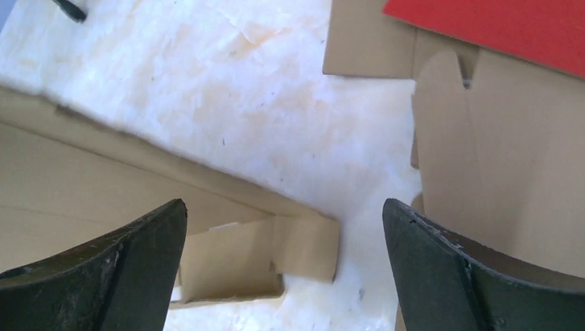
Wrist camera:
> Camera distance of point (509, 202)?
Approximately 0.171 metres.
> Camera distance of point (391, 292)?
Approximately 0.197 metres.
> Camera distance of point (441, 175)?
Approximately 0.188 metres.
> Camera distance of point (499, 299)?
Approximately 0.068 metres.
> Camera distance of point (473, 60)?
Approximately 0.199 metres.
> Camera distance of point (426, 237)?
Approximately 0.103 metres.
